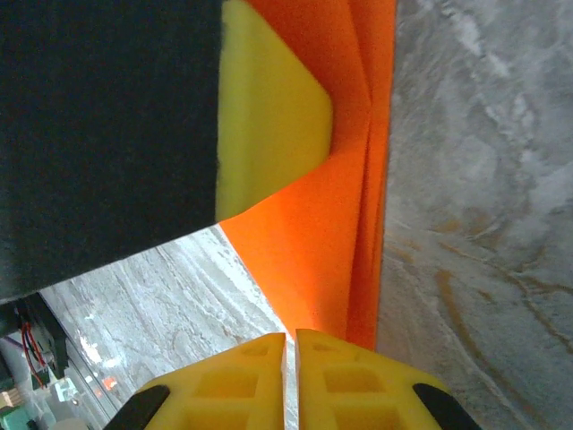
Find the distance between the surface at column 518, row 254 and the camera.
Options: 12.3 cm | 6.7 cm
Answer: 6.7 cm
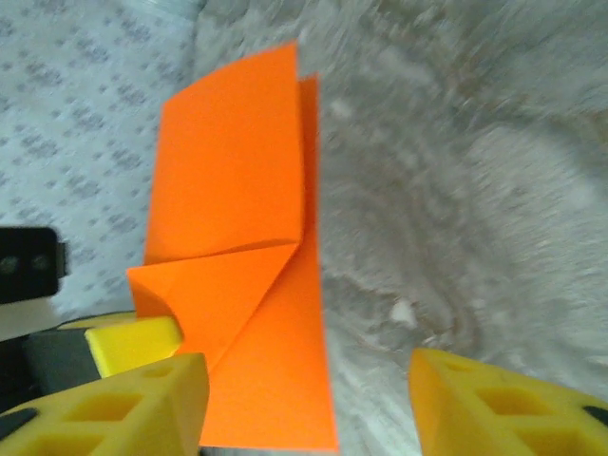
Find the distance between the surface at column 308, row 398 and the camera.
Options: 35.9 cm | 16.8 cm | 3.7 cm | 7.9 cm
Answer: 16.8 cm
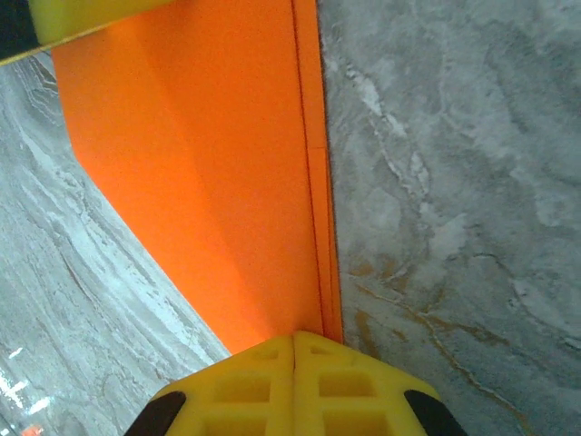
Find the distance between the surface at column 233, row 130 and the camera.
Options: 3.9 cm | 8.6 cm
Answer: 8.6 cm
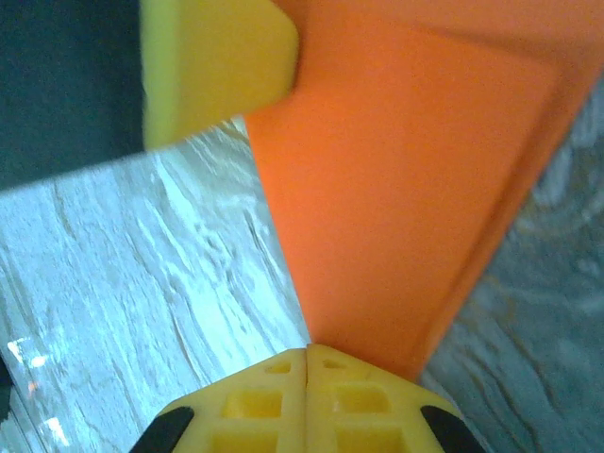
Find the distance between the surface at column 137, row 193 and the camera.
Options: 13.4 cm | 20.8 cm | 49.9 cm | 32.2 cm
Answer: 13.4 cm
